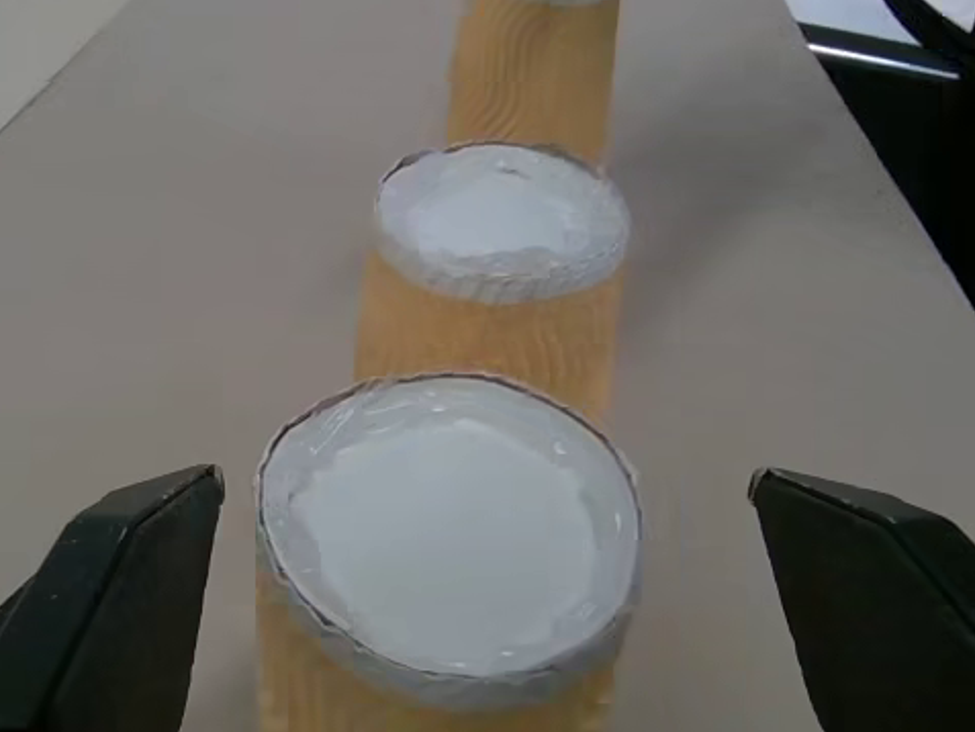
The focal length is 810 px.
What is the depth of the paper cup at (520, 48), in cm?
27.2
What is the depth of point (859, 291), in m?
0.287
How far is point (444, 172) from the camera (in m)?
0.160
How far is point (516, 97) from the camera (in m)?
0.268
